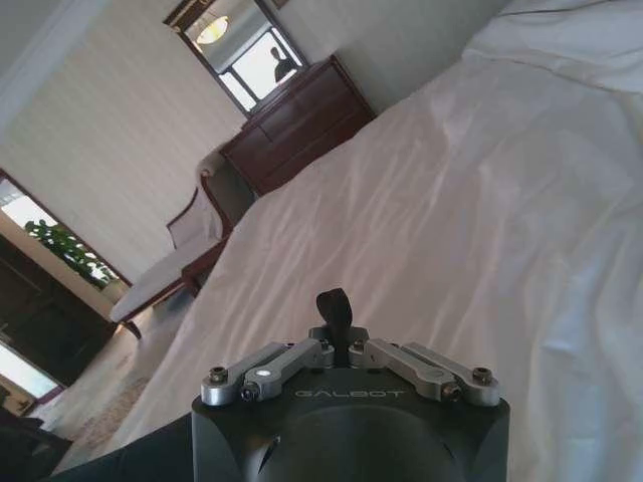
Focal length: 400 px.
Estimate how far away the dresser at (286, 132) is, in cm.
311.7
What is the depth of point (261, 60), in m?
3.23
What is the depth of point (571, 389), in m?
0.32
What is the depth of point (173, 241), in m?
4.01
